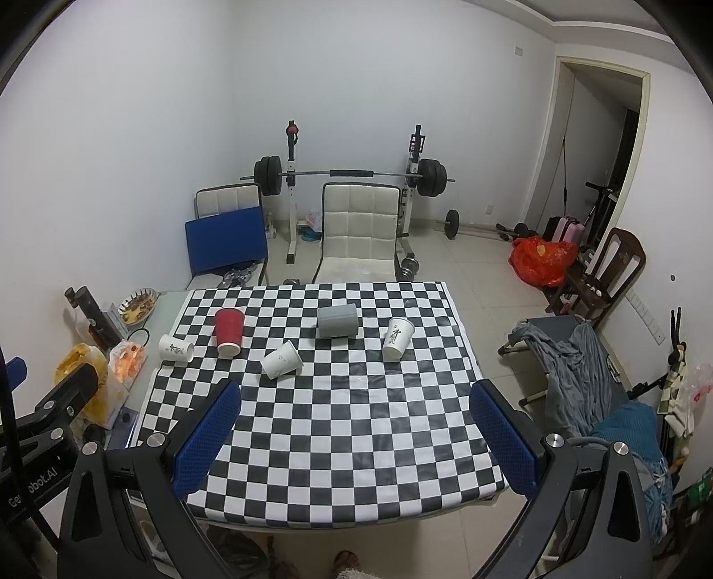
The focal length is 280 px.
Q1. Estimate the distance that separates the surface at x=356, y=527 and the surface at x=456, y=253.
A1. About 93.1 in

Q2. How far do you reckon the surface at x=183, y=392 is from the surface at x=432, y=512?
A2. About 25.3 in

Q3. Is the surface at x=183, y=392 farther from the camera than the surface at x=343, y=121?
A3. No

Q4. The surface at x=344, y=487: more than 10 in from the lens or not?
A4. Yes

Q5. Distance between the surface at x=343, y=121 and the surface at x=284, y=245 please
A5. About 47.2 in

